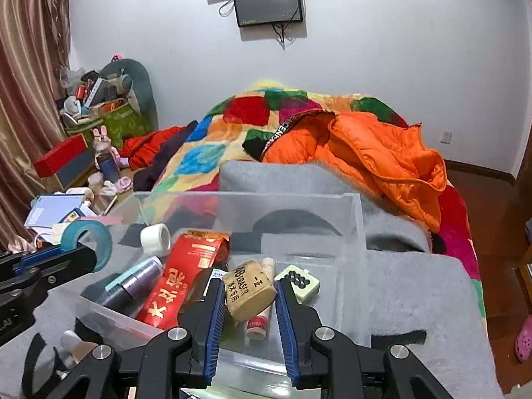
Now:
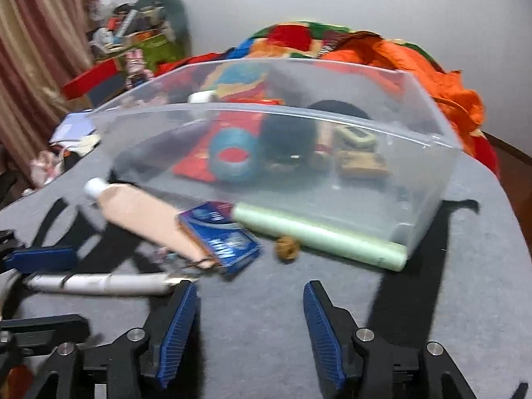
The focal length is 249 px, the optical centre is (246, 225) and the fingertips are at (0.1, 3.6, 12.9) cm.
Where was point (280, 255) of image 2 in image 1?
out of view
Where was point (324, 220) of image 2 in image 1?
[257, 397]
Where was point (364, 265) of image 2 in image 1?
out of view
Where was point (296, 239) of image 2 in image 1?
out of view
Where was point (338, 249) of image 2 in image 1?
out of view
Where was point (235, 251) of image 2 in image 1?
out of view
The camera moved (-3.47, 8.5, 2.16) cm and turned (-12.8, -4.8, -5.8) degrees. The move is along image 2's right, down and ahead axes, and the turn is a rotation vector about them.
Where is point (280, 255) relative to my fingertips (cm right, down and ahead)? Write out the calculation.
In image 1: out of view, so can't triangulate
Estimated depth ≈ 13.7 cm
Right of the camera = (x − centre x) × depth ÷ focal length = (280 − 246) × 13.7 ÷ 249 = 1.9 cm
Down from the camera = (y − centre y) × depth ÷ focal length = (255 − 225) × 13.7 ÷ 249 = 1.7 cm
Offset = (right, down, depth) − fingertips = (1.9, 1.7, 13.7) − (0.1, 3.6, 12.9) = (1.8, -1.9, 0.8) cm
Between the fingers? maybe
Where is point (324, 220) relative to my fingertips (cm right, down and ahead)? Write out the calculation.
In image 1: (257, 397)
Lens distortion: too large to triangulate
Estimated depth ≈ 14.0 cm
Right of the camera = (x − centre x) × depth ÷ focal length = (324 − 246) × 14.0 ÷ 249 = 4.4 cm
Down from the camera = (y − centre y) × depth ÷ focal length = (220 − 225) × 14.0 ÷ 249 = -0.3 cm
Offset = (right, down, depth) − fingertips = (4.4, -0.3, 14.0) − (0.1, 3.6, 12.9) = (4.3, -3.9, 1.1) cm
Between the fingers? no
